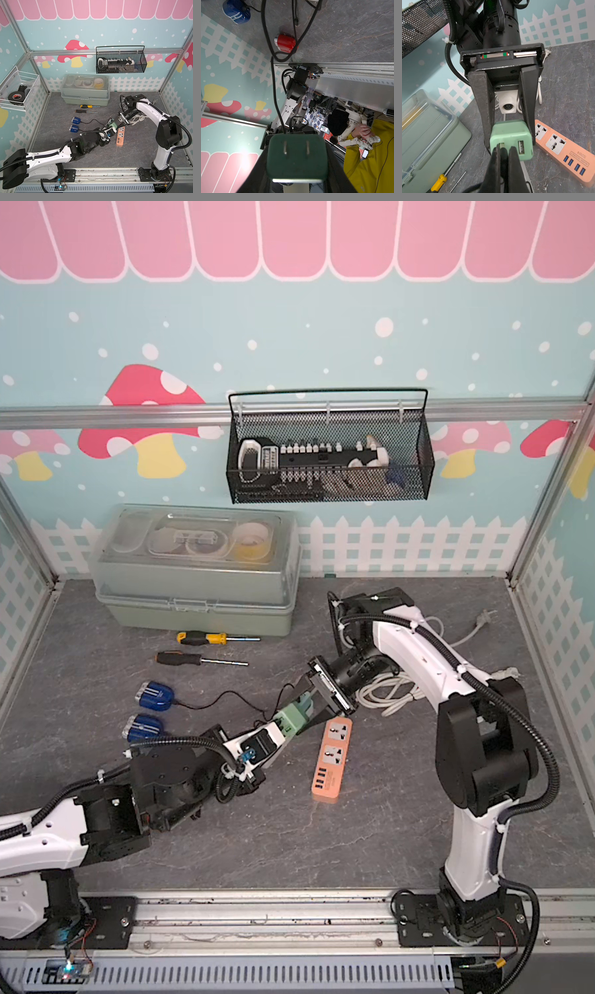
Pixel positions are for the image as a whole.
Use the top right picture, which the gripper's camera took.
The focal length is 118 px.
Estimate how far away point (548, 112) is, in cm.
36.2
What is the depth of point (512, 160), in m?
0.08
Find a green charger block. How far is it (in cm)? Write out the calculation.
Location: (511, 142)
Endpoints: (489, 141), (531, 139)
Size in the image = sqrt((531 - 489)**2 + (141 - 139)**2) = 42 px
Real size ~ 3.9 cm
Distance = focal length * real size / size in the image = 118 * 3.9 / 42 = 11.0 cm
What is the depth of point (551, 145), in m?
0.27
